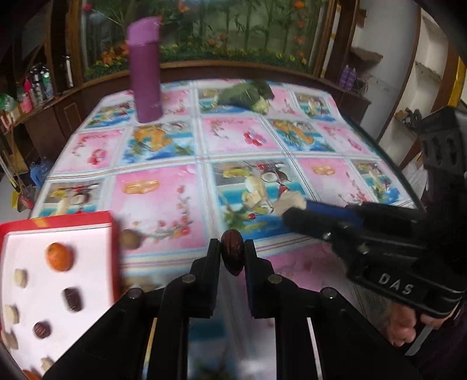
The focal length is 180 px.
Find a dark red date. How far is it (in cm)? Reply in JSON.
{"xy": [231, 255], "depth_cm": 11.5}
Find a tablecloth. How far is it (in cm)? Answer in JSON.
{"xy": [163, 204], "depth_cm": 20.8}
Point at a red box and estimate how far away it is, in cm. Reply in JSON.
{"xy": [112, 231], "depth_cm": 14.9}
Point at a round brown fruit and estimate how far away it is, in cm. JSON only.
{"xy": [129, 239], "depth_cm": 15.7}
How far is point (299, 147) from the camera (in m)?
0.315
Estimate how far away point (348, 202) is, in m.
0.242
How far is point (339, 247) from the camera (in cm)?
9.0
